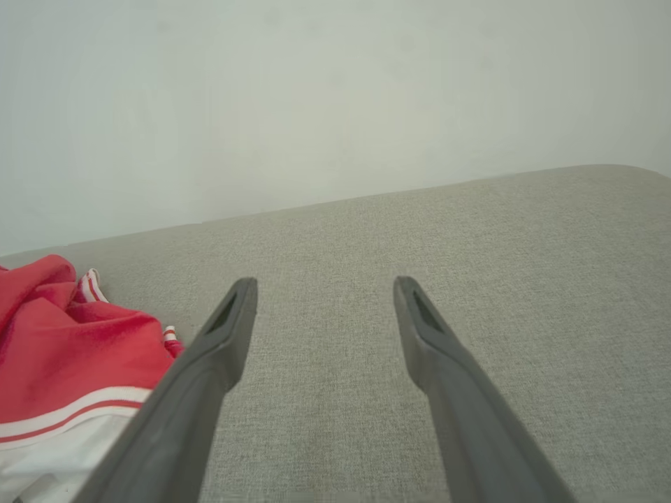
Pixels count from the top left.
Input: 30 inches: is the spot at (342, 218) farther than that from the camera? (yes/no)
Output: No.
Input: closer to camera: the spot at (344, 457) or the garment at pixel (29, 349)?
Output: spot at (344, 457)
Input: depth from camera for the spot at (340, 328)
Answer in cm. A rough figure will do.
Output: 24
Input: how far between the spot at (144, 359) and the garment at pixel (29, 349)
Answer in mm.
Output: 76
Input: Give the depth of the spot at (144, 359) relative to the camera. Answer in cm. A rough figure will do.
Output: 21
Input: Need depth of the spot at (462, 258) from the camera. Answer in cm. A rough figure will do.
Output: 28
